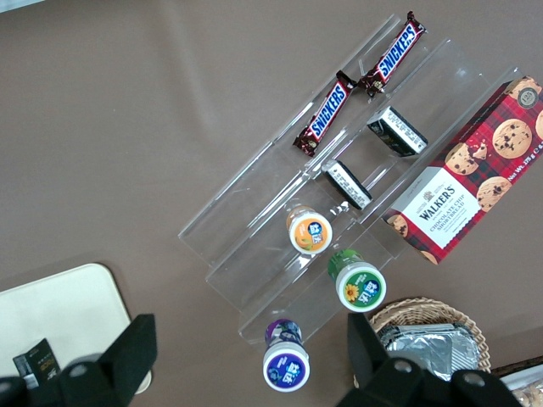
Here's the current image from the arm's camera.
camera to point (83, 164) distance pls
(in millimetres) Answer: 564 mm, roughly.
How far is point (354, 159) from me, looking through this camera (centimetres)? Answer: 58 cm.
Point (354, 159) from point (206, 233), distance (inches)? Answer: Straight line: 11 in.
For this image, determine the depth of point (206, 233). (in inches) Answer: Looks like 23 in.
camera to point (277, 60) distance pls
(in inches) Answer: 22 in or so.
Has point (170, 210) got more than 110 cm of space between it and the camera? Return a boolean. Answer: False
